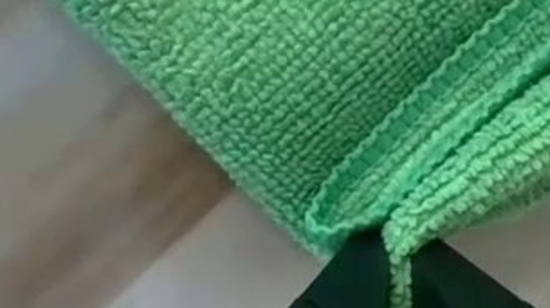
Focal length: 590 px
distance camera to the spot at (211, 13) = 0.10 m
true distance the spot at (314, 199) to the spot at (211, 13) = 0.04 m
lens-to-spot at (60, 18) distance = 0.10 m
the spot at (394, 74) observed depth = 0.11 m
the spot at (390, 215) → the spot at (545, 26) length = 0.05 m
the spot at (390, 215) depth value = 0.10 m
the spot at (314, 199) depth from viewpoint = 0.11 m
